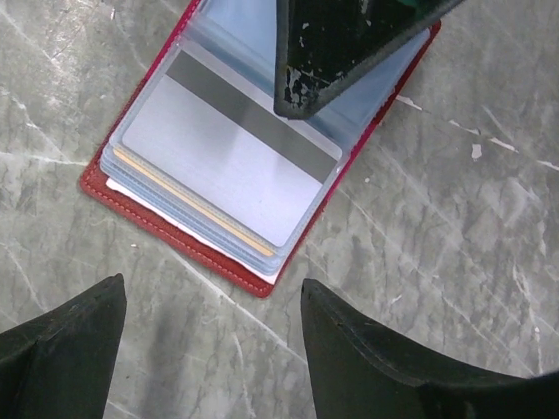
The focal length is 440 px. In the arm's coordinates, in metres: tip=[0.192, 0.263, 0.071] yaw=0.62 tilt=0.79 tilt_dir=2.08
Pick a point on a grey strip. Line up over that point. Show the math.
Grey strip: at (188, 72)
Spot straight below the gripper: (201, 263)
Offset right in the picture ≈ -0.006 m
Offset up in the picture ≈ 0.084 m
Picture right, in the arm's axes = (cos(yaw), sin(yaw)) = (cos(0.62), sin(0.62)) = (0.814, 0.581)
Picture up, in the arm's axes = (-sin(yaw), cos(yaw)) = (-0.581, 0.814)
Move = offset right * picture right + offset up * picture up = -0.006 * (0.814, 0.581) + 0.084 * (-0.581, 0.814) = (-0.054, 0.065) m
Goal = tip + move = (0.192, 0.263) + (-0.054, 0.065) = (0.138, 0.328) m
Length of the move = sqrt((-0.054)^2 + 0.065^2) = 0.085 m
Lined up to begin with (within 0.02 m)? 0.085 >= 0.02, so no
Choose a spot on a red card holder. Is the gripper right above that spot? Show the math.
Red card holder: at (117, 201)
Spot straight below the gripper: (201, 263)
Offset right in the picture ≈ -0.038 m
Offset up in the picture ≈ 0.029 m
Picture right, in the arm's axes = (cos(yaw), sin(yaw)) = (cos(0.62), sin(0.62)) = (0.814, 0.581)
Picture up, in the arm's axes = (-sin(yaw), cos(yaw)) = (-0.581, 0.814)
Move = offset right * picture right + offset up * picture up = -0.038 * (0.814, 0.581) + 0.029 * (-0.581, 0.814) = (-0.048, 0.002) m
Goal = tip + move = (0.192, 0.263) + (-0.048, 0.002) = (0.144, 0.265) m
Length of the move = sqrt((-0.048)^2 + 0.002^2) = 0.048 m
Lined up (within 0.02 m)? 0.048 >= 0.02, so no
